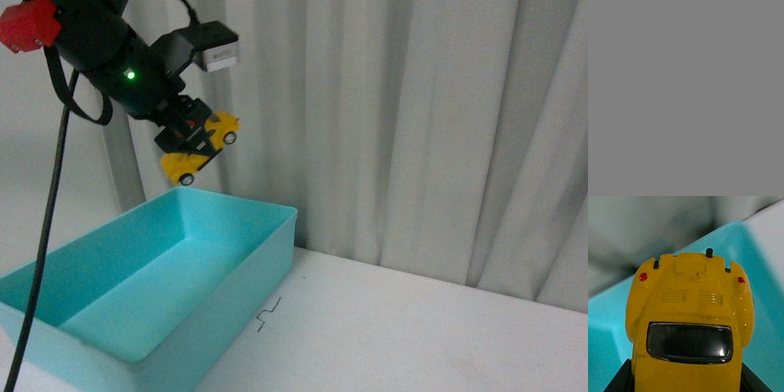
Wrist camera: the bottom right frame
Which is nearest the camera out of the surface at [777, 240] and the surface at [686, 267]?
a. the surface at [777, 240]
b. the surface at [686, 267]
=> b
Is distance camera to the yellow beetle toy at [688, 344] smaller than 20 cm?
a. Yes
b. No
=> a
camera to the surface at [606, 390] distance pls
a. 3 cm
b. 7 cm
c. 14 cm
d. 31 cm
=> b
I'd like the distance from the camera to the surface at [686, 391].
a. 4 cm
b. 7 cm
=> b
For my depth test, please say which of the surface at [611, 203] and the surface at [693, 358] is the farther object.
a. the surface at [693, 358]
b. the surface at [611, 203]
=> b
